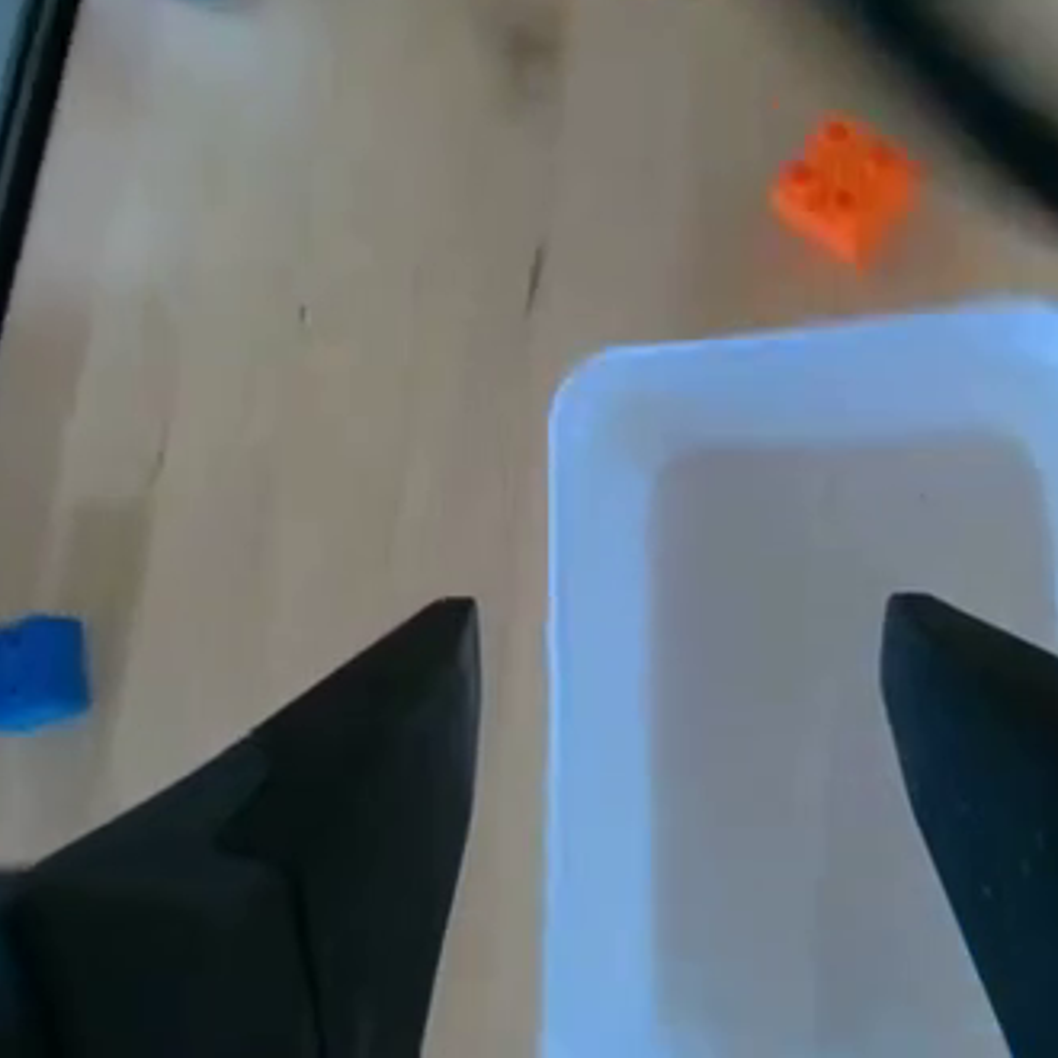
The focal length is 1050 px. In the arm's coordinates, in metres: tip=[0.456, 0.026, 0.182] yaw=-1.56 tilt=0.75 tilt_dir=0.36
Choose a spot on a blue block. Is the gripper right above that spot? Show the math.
Blue block: pixel (27, 655)
Going straight down, the gripper lands at: (859, 774)
Error right in the image ≈ -0.264 m
Error up in the image ≈ 0.041 m
Image right, in the arm's axes = (cos(yaw), sin(yaw)) = (cos(-1.56), sin(-1.56)) = (0.011, -1.000)
Image up, in the arm's axes = (-sin(yaw), cos(yaw)) = (1.000, 0.011)
Move = error right * image right + error up * image up = -0.264 * (0.011, -1.000) + 0.041 * (1.000, 0.011) = (0.038, 0.264) m
New position = tip + move = (0.456, 0.026) + (0.038, 0.264) = (0.494, 0.290) m
Length of the move = sqrt(0.038^2 + 0.264^2) = 0.267 m
Lined up (within 0.02 m)? 0.267 >= 0.02, so no
